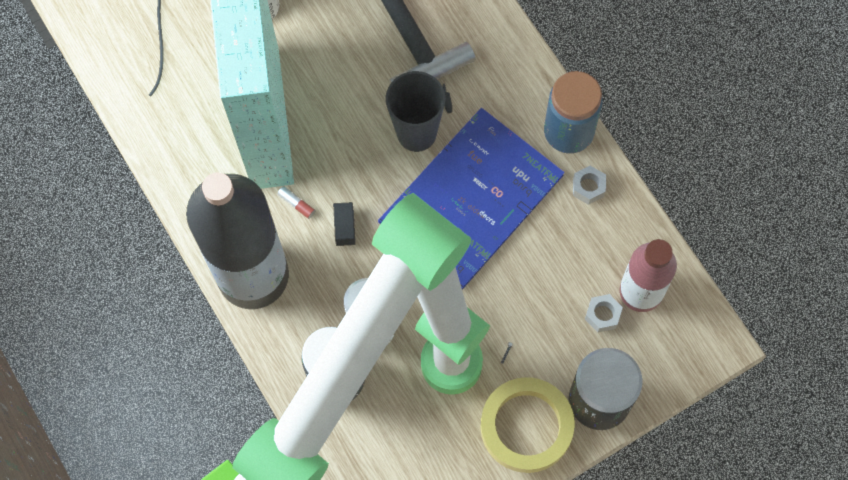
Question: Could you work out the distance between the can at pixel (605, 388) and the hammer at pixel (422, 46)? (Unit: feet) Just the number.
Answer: 1.7

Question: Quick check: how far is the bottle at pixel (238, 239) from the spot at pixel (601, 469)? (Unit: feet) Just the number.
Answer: 3.3

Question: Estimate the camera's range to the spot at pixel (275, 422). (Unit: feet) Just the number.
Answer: 4.2

